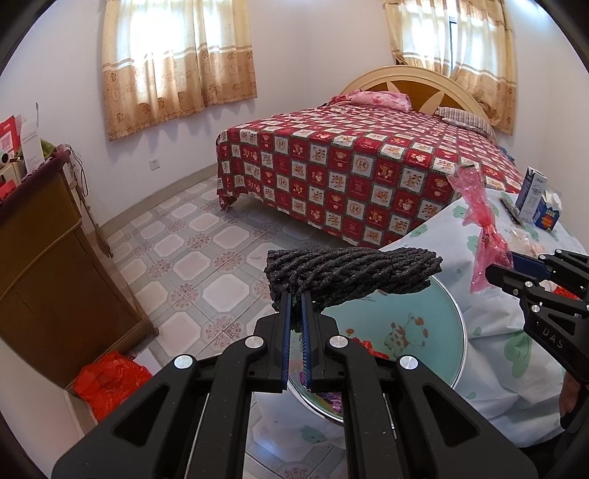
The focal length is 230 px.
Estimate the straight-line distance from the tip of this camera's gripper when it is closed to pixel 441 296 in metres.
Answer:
0.222

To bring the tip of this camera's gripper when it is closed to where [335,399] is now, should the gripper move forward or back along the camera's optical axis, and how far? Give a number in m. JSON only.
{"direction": "forward", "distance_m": 0.156}

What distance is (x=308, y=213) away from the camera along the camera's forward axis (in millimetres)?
1102

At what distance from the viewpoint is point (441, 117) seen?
1.648 m

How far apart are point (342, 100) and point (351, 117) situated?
1.048 m

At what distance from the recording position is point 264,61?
1952 mm

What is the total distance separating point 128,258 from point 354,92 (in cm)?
282.6

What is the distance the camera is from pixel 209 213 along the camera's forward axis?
1566mm

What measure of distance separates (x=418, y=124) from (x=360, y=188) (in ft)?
3.029

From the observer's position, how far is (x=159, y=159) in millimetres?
1620

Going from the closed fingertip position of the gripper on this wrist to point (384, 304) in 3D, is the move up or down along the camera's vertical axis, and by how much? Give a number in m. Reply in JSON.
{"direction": "down", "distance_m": 0.064}

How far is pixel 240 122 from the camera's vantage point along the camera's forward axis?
2.154 metres

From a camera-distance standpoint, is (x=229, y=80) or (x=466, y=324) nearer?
(x=466, y=324)

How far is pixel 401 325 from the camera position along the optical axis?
320 mm

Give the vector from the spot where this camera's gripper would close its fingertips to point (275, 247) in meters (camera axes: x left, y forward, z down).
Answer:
(0.106, 1.115, -0.007)

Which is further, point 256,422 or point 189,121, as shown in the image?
point 189,121

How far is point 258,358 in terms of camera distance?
72mm

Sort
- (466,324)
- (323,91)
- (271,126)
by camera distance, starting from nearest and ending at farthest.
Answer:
(466,324) < (271,126) < (323,91)

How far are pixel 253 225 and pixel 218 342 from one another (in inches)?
31.06

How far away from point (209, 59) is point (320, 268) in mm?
2195

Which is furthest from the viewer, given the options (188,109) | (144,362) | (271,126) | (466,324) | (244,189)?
(188,109)

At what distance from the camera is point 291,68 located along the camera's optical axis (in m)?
2.270

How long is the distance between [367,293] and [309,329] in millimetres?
60

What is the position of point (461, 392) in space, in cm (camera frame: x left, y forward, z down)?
(-19.6, 16.8, 17.8)

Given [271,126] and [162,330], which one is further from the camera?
[271,126]

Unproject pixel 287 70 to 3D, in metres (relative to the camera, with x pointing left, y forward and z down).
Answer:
(0.091, 2.257, -2.150)

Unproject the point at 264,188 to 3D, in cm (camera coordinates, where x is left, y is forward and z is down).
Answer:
(16.9, 121.8, -29.4)
